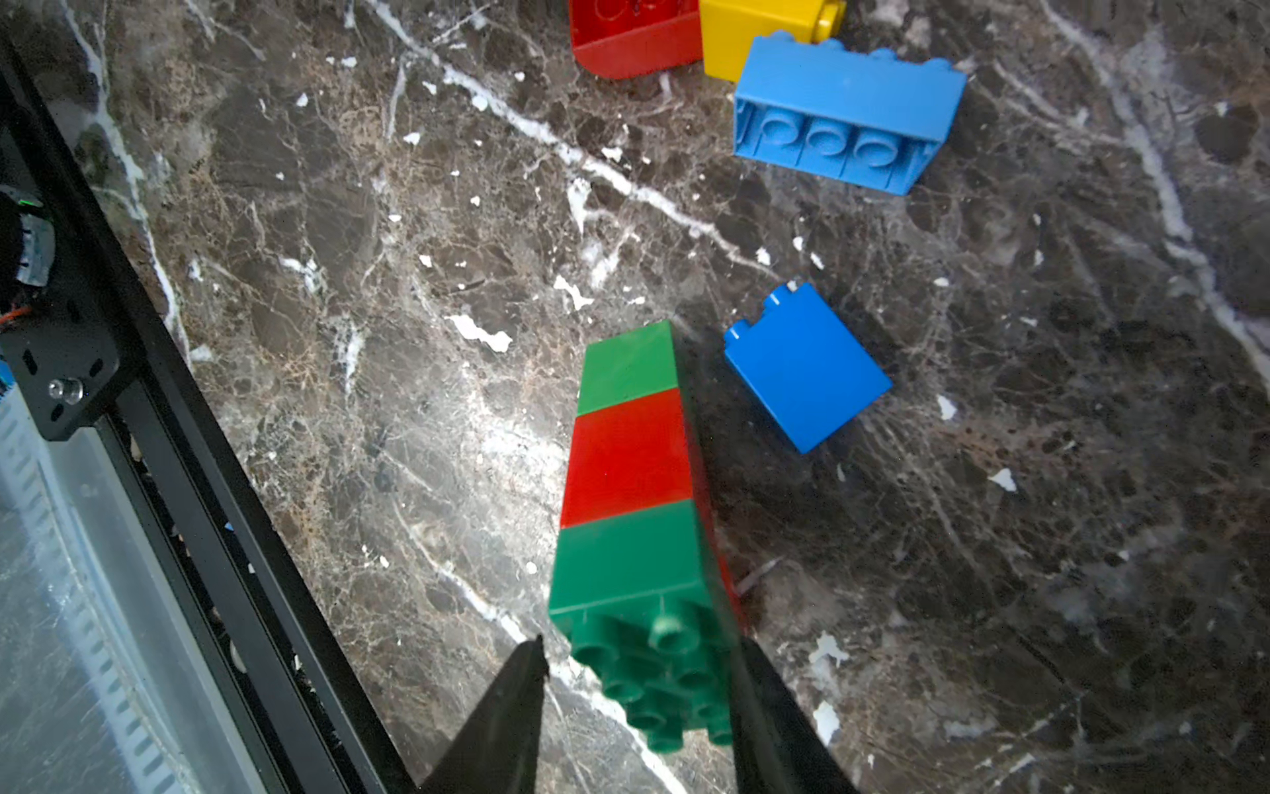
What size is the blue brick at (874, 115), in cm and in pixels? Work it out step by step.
True size ≈ 6.3 cm
Edges: (739, 82), (948, 133)
Apparent size = √((948 − 739)² + (133 − 82)²) = 215 px
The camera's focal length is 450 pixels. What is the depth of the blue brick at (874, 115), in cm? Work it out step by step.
Depth = focal length × true size / apparent size = 450 × 6.3 / 215 = 13.2 cm
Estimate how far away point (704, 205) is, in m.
0.17
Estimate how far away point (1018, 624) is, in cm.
14.7
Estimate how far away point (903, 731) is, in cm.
15.3
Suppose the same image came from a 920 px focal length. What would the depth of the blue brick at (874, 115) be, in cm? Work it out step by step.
Depth = focal length × true size / apparent size = 920 × 6.3 / 215 = 27.0 cm
